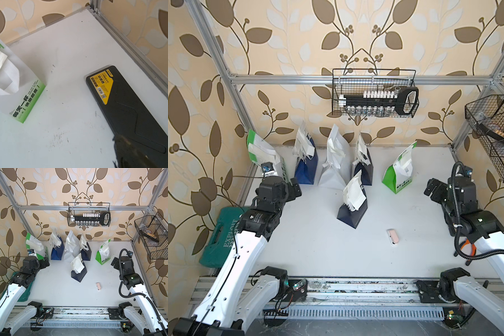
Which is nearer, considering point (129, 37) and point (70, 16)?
point (129, 37)

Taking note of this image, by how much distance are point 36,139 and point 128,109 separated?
0.240 metres

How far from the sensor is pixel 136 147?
0.971 ft

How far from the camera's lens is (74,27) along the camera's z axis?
49.7 centimetres

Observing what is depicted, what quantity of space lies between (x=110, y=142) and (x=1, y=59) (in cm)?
29.7

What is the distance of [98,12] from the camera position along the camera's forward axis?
1.755ft

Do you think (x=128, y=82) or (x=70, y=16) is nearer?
(x=128, y=82)

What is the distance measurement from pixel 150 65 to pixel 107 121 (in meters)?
0.213

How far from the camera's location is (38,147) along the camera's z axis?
1.001 feet

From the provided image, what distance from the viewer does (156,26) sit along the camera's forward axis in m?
0.350

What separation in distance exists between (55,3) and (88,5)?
0.522ft

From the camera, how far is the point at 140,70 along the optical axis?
405 mm

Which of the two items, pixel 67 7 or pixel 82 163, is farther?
pixel 67 7

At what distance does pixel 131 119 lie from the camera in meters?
0.319

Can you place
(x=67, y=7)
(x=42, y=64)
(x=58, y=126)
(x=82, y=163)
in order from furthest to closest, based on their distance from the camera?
(x=67, y=7)
(x=42, y=64)
(x=58, y=126)
(x=82, y=163)

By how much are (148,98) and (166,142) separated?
99mm

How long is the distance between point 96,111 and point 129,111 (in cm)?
7.4

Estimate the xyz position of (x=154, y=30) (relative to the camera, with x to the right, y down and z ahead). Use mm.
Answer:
(171, -129, 361)

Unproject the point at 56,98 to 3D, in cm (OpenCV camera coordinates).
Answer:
(-8.4, 4.1, 36.3)

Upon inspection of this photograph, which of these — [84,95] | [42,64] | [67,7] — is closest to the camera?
[84,95]

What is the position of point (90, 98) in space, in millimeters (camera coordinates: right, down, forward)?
(13, 37, 364)

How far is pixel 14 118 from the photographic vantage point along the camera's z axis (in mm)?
284

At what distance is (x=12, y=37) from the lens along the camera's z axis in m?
0.478
